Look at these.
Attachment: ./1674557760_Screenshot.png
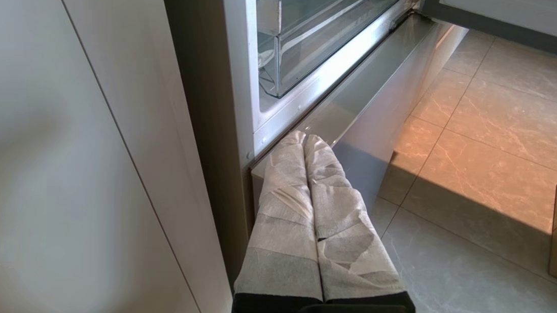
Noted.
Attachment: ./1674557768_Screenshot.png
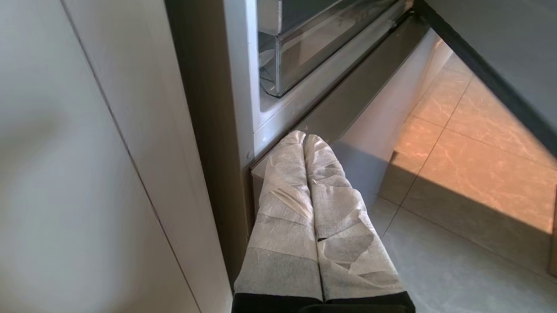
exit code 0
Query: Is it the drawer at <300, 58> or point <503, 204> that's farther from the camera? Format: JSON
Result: {"value": "point <503, 204>"}
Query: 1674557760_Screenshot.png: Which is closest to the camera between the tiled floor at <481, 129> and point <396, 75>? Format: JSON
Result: {"value": "point <396, 75>"}
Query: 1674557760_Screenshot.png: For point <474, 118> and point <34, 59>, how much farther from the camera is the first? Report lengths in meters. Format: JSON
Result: {"value_m": 1.61}
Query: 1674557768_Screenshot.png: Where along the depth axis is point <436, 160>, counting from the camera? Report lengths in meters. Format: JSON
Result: {"value_m": 1.57}
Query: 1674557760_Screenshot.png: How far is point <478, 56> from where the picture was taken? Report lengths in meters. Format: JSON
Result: {"value_m": 2.23}
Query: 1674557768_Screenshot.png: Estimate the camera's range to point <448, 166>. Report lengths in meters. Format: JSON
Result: {"value_m": 1.55}
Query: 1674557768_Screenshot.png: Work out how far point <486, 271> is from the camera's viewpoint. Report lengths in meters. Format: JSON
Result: {"value_m": 1.20}
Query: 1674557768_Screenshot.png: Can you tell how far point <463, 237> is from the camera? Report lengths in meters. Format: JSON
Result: {"value_m": 1.29}
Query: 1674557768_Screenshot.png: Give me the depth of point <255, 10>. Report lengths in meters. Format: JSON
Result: {"value_m": 0.30}
